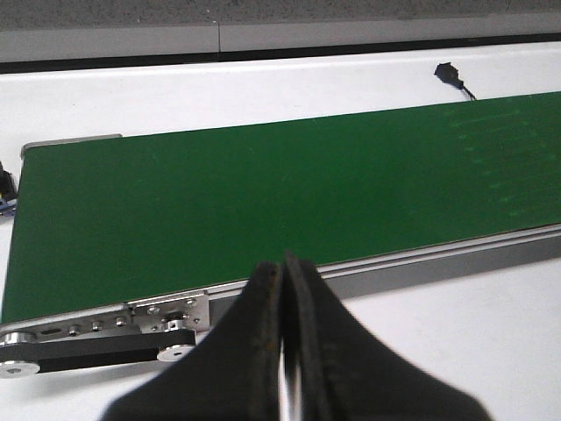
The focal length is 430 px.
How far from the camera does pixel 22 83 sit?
496 mm

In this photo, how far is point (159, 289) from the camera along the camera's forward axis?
0.953 feet

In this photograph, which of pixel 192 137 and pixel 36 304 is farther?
pixel 192 137

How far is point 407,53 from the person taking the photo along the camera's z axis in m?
0.592

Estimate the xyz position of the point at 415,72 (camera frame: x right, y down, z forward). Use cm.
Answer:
(17.7, -15.6, 56.7)

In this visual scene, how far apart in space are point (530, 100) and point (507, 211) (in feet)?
0.512

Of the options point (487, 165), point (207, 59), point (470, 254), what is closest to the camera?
point (470, 254)

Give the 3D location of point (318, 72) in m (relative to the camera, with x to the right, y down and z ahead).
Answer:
(0.048, -0.152, 0.553)

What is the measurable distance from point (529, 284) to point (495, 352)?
80 millimetres

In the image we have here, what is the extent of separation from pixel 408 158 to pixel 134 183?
23.4 cm

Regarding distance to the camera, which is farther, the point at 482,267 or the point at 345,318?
the point at 482,267

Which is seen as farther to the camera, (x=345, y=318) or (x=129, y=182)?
(x=129, y=182)

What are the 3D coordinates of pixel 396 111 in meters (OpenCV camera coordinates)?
(0.112, -0.077, 0.417)

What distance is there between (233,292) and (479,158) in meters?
0.248

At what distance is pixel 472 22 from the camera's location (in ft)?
1.935

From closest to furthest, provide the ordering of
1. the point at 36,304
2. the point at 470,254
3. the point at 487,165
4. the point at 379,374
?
the point at 379,374, the point at 36,304, the point at 470,254, the point at 487,165

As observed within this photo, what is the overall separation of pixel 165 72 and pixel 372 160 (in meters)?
0.295

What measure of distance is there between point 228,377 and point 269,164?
0.304m

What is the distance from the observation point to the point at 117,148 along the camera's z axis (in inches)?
14.25

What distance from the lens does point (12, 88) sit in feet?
1.612

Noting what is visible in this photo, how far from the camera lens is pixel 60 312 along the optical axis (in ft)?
0.904

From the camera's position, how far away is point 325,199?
347mm

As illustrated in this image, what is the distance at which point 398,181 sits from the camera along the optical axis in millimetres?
364
